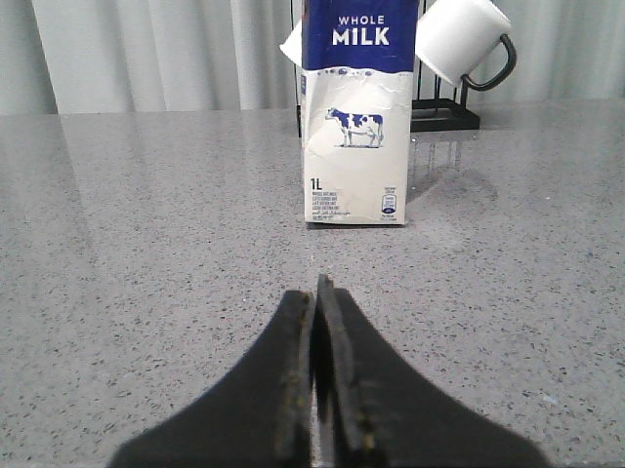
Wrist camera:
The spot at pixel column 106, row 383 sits 22 cm from the camera.
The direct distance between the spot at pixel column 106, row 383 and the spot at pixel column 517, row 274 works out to 23 cm.
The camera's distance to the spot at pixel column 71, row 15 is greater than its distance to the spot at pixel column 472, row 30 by 19 cm.
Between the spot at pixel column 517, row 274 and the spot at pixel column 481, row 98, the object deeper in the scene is the spot at pixel column 481, row 98.
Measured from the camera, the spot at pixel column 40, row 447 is 19 cm away.
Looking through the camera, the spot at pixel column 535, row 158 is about 49 cm away.
